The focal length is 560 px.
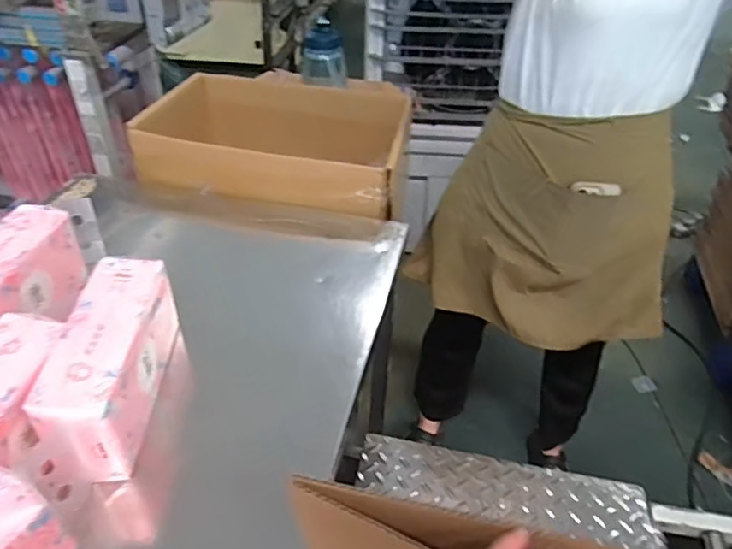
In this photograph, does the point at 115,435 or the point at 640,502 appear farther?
the point at 640,502

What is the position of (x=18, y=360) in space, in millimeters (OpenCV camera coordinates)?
(-385, 95, 594)

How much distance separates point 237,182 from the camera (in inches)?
42.06

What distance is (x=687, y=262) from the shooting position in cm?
208.2

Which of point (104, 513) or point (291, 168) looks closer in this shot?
point (104, 513)

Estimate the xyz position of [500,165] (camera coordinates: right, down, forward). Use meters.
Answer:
(0.219, -0.179, 0.934)

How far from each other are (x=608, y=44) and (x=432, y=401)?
94.9 centimetres

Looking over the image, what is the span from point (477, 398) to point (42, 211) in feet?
4.239

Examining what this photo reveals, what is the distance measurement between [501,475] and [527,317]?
11.29 inches

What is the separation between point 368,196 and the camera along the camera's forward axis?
3.364ft

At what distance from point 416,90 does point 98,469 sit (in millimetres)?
1533

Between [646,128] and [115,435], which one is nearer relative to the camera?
[115,435]

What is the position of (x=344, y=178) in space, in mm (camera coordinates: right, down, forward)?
(-40, -174, 1010)

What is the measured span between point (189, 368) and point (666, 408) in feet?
4.982

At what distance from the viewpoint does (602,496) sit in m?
0.997

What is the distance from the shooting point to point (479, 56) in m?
1.717

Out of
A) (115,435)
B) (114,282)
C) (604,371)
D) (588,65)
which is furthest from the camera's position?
(604,371)

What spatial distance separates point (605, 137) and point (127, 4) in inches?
44.36

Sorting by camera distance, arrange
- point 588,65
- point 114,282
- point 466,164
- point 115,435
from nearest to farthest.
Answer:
point 115,435
point 114,282
point 588,65
point 466,164

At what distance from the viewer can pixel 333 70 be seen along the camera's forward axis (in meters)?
1.428

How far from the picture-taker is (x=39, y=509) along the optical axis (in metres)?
0.462

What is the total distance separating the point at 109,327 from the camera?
639mm

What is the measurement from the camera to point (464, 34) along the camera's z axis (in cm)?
169.2
